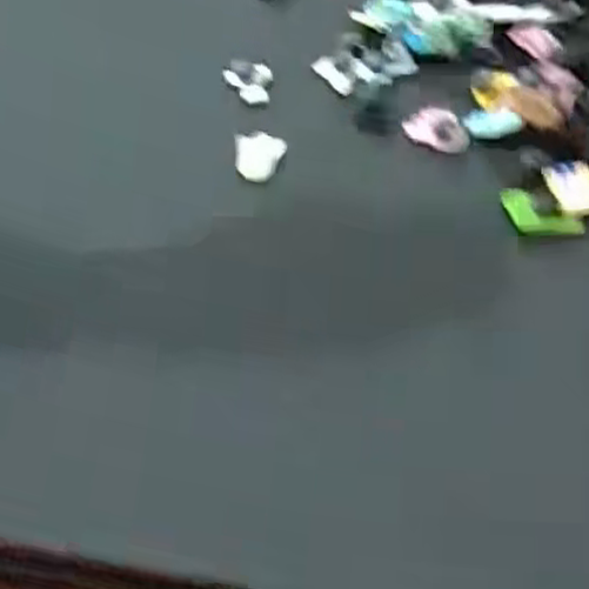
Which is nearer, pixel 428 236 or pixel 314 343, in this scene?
pixel 428 236

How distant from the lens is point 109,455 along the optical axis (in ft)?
1.655

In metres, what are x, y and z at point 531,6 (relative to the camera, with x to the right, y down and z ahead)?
(0.127, -0.153, 0.463)

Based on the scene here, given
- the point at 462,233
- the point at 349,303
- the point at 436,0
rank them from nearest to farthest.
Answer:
the point at 462,233
the point at 349,303
the point at 436,0

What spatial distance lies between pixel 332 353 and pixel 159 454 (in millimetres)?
134

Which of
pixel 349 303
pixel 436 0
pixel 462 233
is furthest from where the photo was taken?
pixel 436 0

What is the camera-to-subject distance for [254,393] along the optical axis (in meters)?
0.478

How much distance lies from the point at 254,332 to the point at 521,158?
0.165m

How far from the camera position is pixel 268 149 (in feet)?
1.346

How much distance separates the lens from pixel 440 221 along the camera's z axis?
0.391 meters

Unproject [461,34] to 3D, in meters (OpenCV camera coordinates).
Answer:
(0.084, -0.130, 0.436)

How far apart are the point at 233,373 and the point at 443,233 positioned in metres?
0.151

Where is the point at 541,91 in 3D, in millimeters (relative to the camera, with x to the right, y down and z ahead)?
(117, -96, 408)

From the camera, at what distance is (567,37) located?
0.452 meters

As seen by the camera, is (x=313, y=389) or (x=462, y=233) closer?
(x=462, y=233)

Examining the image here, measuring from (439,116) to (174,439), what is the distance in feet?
0.782

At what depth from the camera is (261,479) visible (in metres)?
0.488

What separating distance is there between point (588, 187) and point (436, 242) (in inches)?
2.72

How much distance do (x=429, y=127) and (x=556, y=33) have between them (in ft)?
0.343

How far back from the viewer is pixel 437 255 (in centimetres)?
39.3

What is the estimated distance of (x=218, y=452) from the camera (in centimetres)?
49.3

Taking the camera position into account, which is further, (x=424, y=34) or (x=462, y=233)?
(x=424, y=34)

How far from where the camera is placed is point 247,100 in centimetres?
44.0
